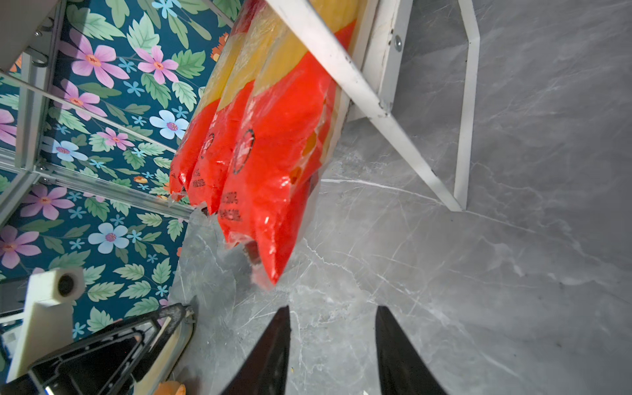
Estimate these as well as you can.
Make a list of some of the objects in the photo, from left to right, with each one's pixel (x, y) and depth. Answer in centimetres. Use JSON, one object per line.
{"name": "orange object", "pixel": [183, 163], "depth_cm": 21.4}
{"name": "orange object", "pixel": [209, 176], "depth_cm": 16.0}
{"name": "orange object", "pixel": [284, 135], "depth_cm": 9.8}

